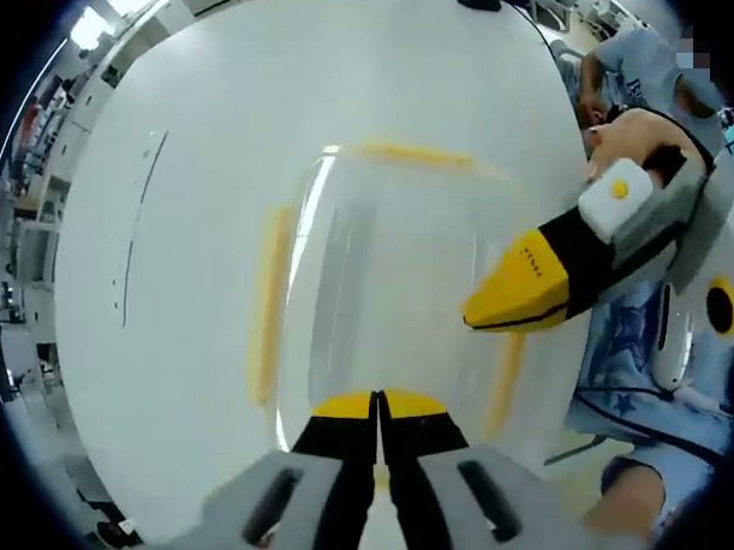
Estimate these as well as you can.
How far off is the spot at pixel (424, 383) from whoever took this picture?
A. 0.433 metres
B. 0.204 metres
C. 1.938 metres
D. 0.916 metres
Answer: B
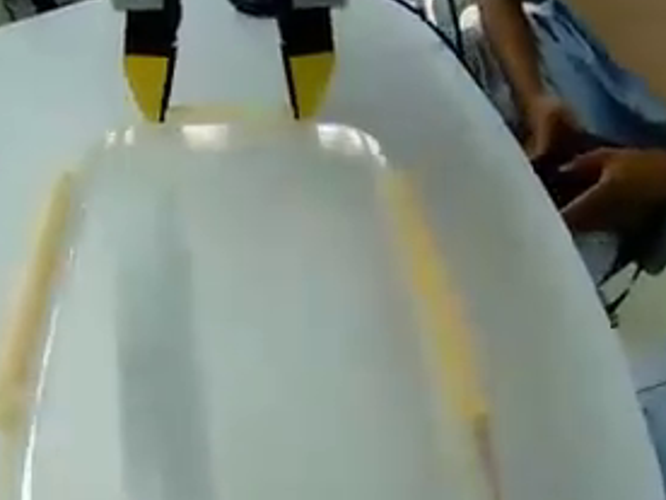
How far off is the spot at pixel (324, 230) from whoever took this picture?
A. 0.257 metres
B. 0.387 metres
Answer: A
